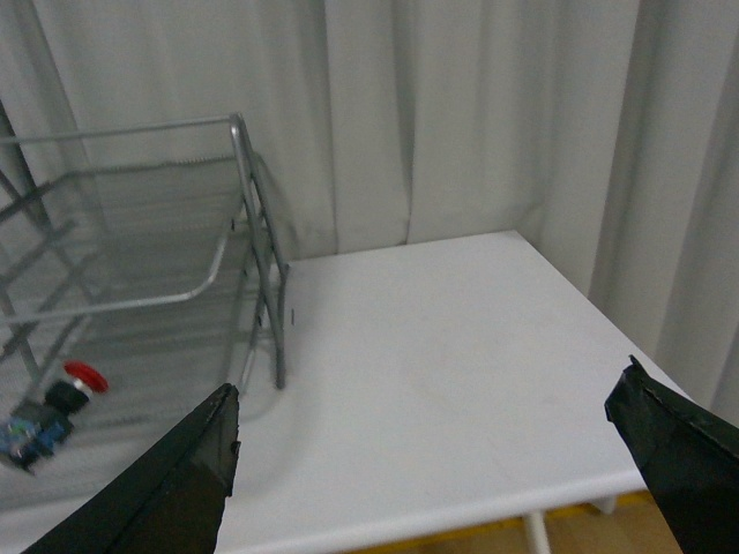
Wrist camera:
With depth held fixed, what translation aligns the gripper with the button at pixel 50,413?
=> 247 millimetres left, 185 millimetres down
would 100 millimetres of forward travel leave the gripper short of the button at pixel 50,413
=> Yes
